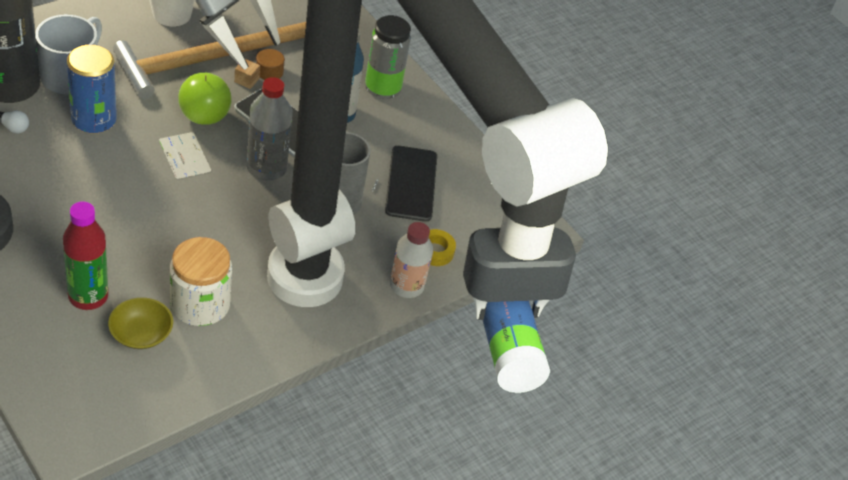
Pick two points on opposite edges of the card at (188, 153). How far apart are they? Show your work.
Physical size ≈ 5.2 cm
Edges: (169, 162), (200, 148)
Size in the image = √((200 − 169)² + (162 − 148)²) = 34 px
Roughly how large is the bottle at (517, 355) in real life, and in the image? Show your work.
Physical size ≈ 9.4 cm
Edges: (504, 302), (527, 390)
Size in the image = √((527 − 504)² + (390 − 302)²) = 91 px
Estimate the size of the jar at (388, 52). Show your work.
Physical size ≈ 13.6 cm
Edges: (382, 98), (394, 15)
Size in the image = √((394 − 382)² + (98 − 15)²) = 84 px
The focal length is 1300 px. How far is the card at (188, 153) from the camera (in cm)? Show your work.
Depth = focal length × physical size / size in the image = 1300 × 5.2 / 34 = 198.8 cm
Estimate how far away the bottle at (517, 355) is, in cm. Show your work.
Depth = focal length × physical size / size in the image = 1300 × 9.4 / 91 = 134.3 cm
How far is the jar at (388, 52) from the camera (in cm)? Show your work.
Depth = focal length × physical size / size in the image = 1300 × 13.6 / 84 = 210.5 cm
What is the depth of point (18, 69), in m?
1.910
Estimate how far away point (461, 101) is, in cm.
321.9
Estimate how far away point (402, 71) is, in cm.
204.4
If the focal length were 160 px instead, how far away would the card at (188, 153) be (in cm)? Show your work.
Depth = focal length × physical size / size in the image = 160 × 5.2 / 34 = 24.5 cm
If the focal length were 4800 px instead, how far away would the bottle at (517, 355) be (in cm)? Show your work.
Depth = focal length × physical size / size in the image = 4800 × 9.4 / 91 = 495.8 cm
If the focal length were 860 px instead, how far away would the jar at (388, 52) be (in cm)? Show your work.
Depth = focal length × physical size / size in the image = 860 × 13.6 / 84 = 139.2 cm
